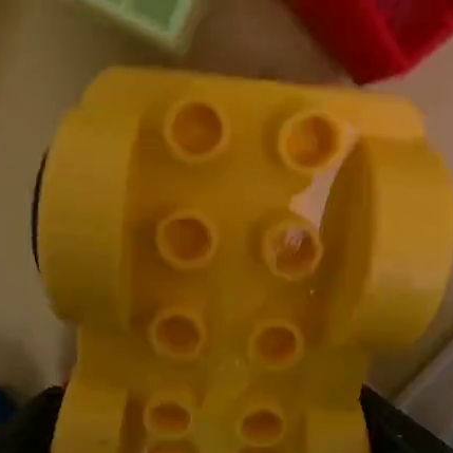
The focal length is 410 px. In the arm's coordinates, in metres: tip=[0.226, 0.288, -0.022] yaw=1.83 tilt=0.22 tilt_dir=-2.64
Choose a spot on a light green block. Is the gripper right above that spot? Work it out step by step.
Light green block: pixel (155, 17)
Where the gripper would land: (203, 407)
Gap right in the image ≈ -0.005 m
Gap up in the image ≈ 0.075 m
Image right, in the arm's axes = (cos(yaw), sin(yaw)) = (cos(1.83), sin(1.83)) = (-0.256, 0.967)
Image up, in the arm's axes = (-sin(yaw), cos(yaw)) = (-0.967, -0.256)
Move = gap right × image right + gap up × image up = -0.005 × (-0.256, 0.967) + 0.075 × (-0.967, -0.256) = (-0.071, -0.024) m
New position = tip + move = (0.226, 0.288) + (-0.071, -0.024) = (0.155, 0.264) m
Distance to move = √((-0.071)² + (-0.024)²) = 0.075 m
Lined up (within 0.02 m)? 0.075 ≥ 0.02, so no
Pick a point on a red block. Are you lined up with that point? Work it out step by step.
Red block: pixel (373, 37)
Where the gripper would land: (203, 407)
Gap right in the image ≈ 0.025 m
Gap up in the image ≈ 0.073 m
Image right, in the arm's axes = (cos(yaw), sin(yaw)) = (cos(1.83), sin(1.83)) = (-0.256, 0.967)
Image up, in the arm's axes = (-sin(yaw), cos(yaw)) = (-0.967, -0.256)
Move = gap right × image right + gap up × image up = 0.025 × (-0.256, 0.967) + 0.073 × (-0.967, -0.256) = (-0.077, 0.005) m
New position = tip + move = (0.226, 0.288) + (-0.077, 0.005) = (0.149, 0.293) m
Distance to move = √((-0.077)² + 0.005²) = 0.077 m
Lined up (within 0.02 m)? 0.077 ≥ 0.02, so no
